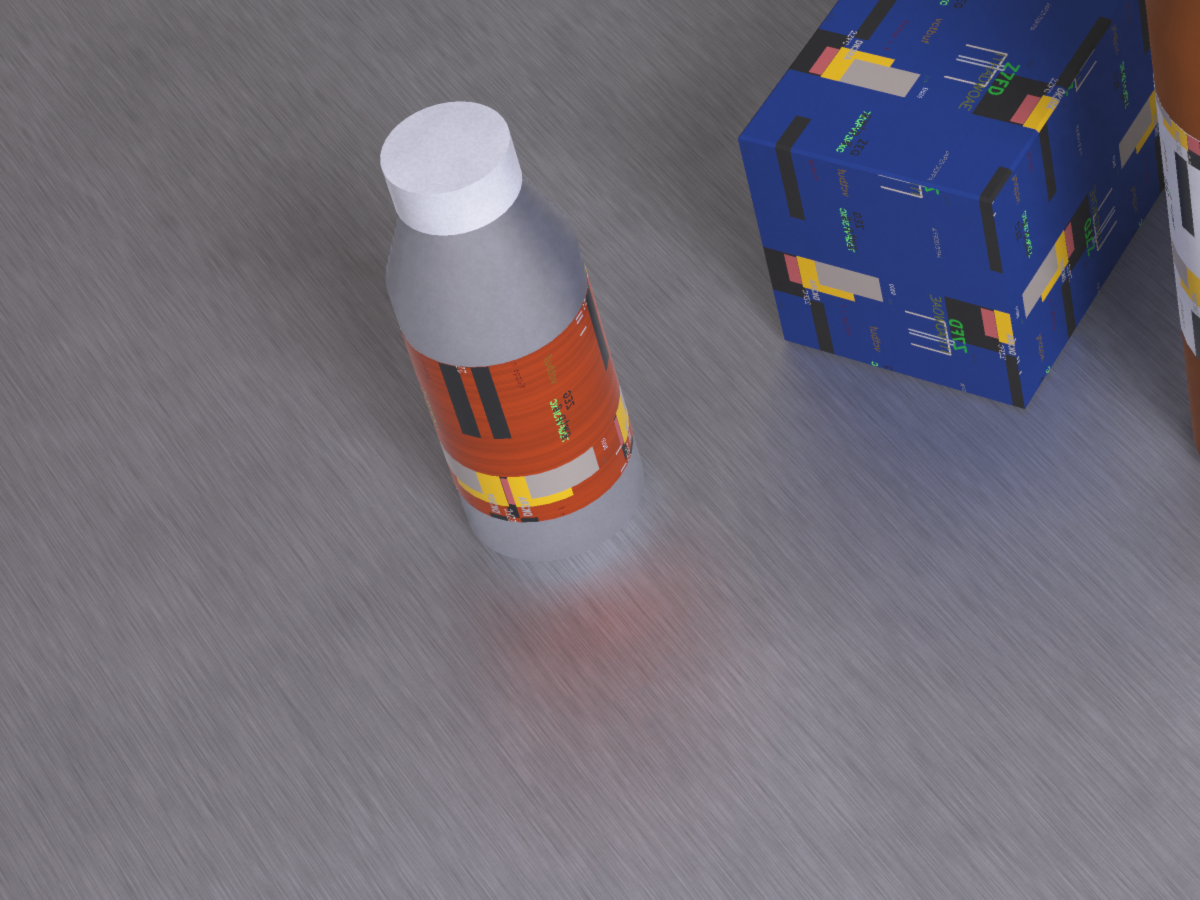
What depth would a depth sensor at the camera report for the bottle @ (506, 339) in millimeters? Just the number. 786
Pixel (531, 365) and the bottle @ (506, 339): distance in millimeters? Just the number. 11
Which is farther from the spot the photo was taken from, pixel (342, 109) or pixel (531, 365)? pixel (342, 109)
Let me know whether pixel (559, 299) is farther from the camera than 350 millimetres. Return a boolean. True
